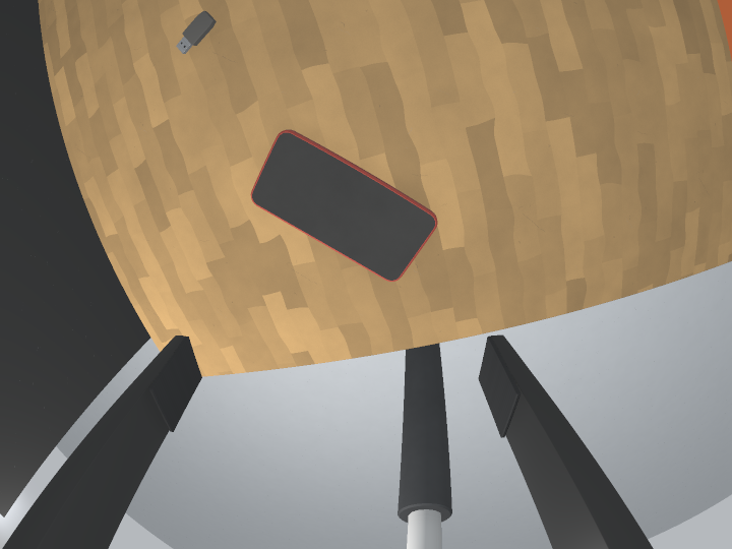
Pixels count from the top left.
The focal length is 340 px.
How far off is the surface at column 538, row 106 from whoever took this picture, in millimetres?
It's about 221 mm away.
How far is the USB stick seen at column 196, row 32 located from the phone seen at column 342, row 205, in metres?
About 0.200 m apart.
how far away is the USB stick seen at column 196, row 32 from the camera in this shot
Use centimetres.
Around 21.2 cm.
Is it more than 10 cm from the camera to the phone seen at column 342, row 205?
yes
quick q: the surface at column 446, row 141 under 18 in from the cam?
yes
